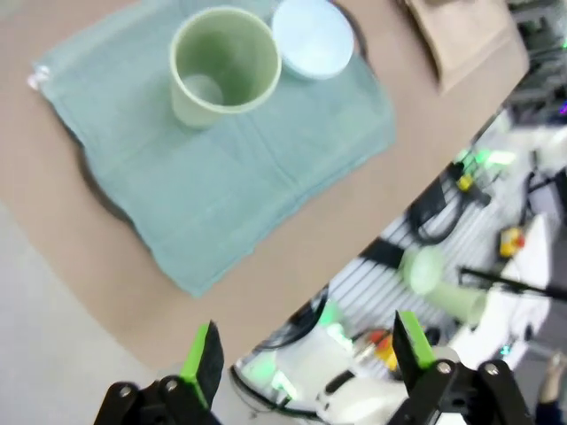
Ranking the point at (197, 318) and the point at (542, 301) by depth, the farther comes out as the point at (542, 301).
Ranking the point at (260, 330) and the point at (130, 329) by depth, the farther comes out as the point at (260, 330).
Ranking the point at (22, 208) and the point at (351, 382) by depth, the farther comes out as the point at (351, 382).
Seen from the camera, the point at (430, 56) lies at a depth of 0.513 m.
